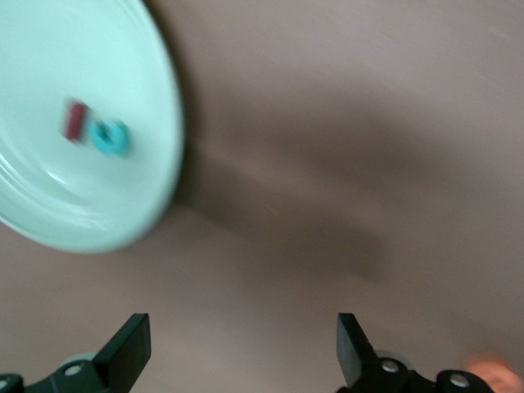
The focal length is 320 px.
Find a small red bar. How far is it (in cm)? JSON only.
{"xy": [77, 108], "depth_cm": 20.2}
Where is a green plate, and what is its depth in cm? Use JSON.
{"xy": [75, 198], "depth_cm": 23.0}
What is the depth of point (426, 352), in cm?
21.9
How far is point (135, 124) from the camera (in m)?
0.197
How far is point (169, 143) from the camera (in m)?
0.181
